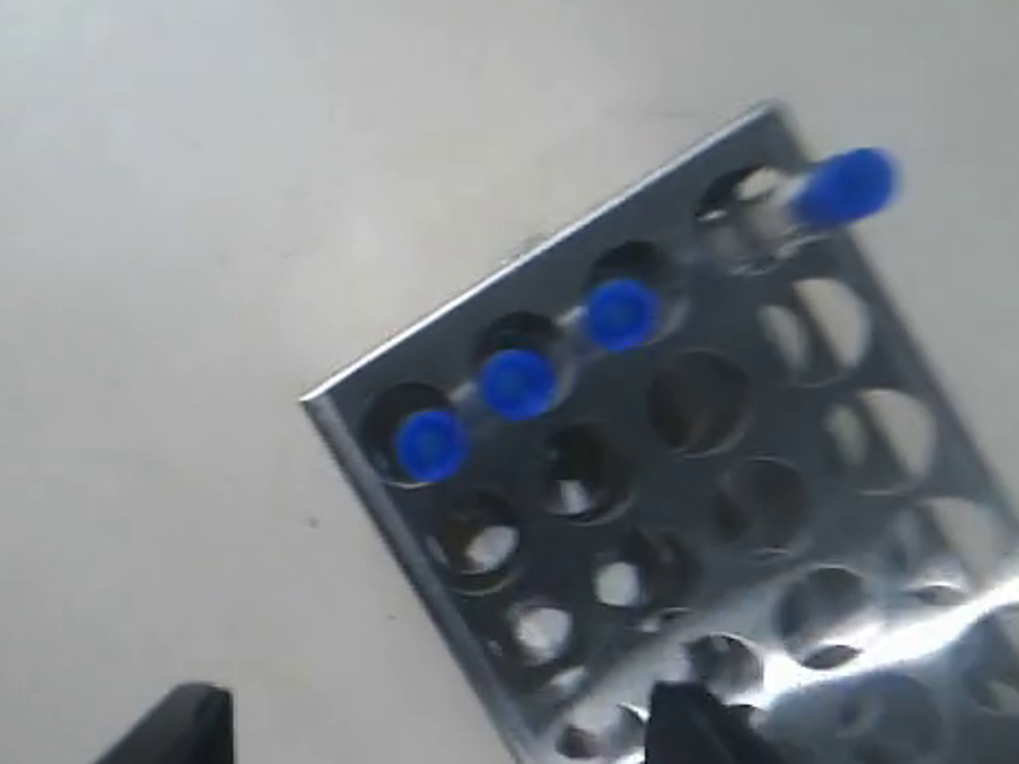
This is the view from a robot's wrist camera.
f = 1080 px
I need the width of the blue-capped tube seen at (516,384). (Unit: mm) 14
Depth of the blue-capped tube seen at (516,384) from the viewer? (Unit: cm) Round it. 18
